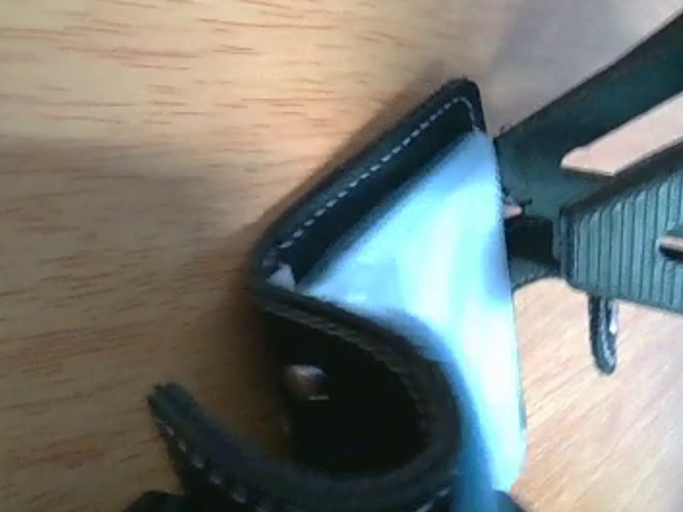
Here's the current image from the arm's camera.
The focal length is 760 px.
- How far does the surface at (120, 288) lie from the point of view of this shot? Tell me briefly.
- It's roughly 99 millimeters from the lens.
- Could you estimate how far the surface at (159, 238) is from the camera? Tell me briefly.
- 103 millimeters.
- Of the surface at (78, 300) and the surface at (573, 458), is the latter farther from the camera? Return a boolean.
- true
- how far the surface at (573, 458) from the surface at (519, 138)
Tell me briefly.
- approx 141 millimeters
